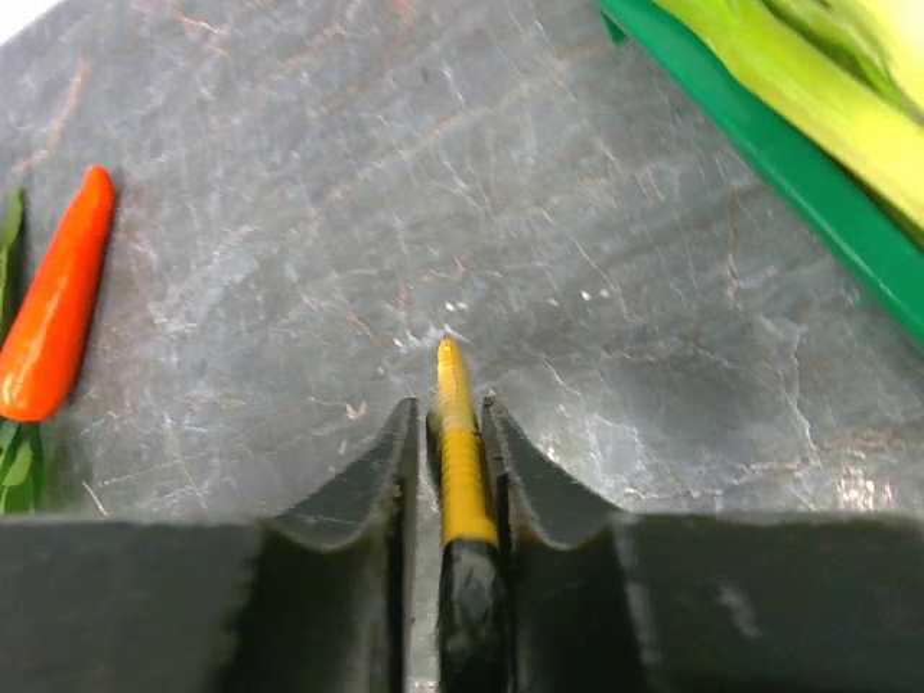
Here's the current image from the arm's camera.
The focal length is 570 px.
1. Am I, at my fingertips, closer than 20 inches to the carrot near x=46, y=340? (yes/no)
Yes
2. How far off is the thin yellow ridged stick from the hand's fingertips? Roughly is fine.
2 inches
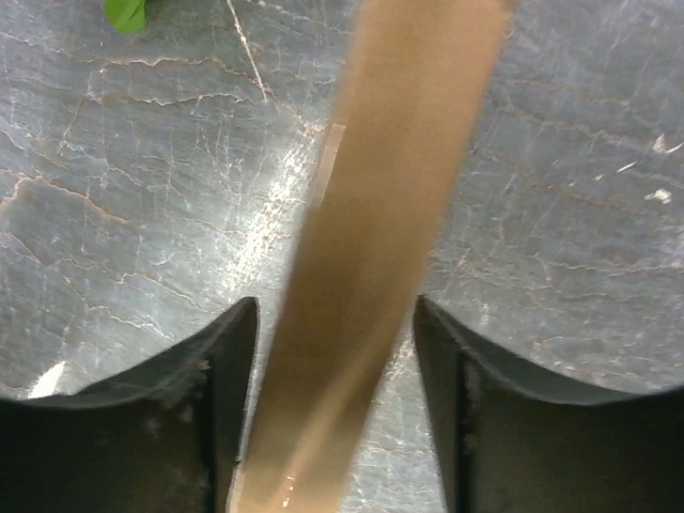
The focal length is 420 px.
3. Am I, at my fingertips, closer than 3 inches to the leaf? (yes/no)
No
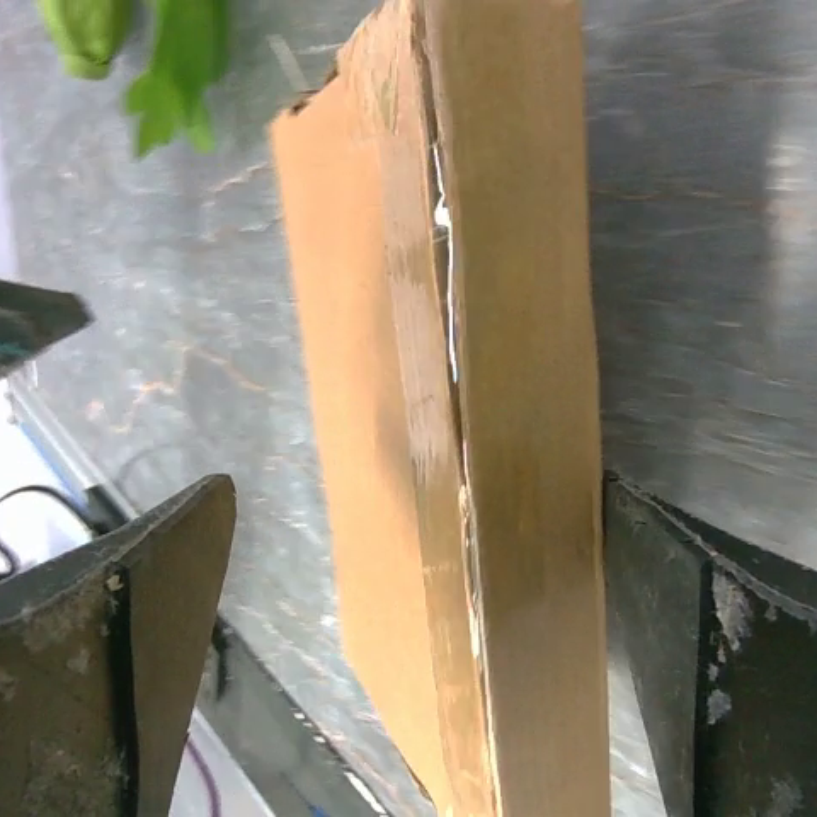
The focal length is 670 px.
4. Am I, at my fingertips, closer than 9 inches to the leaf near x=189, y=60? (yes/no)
Yes
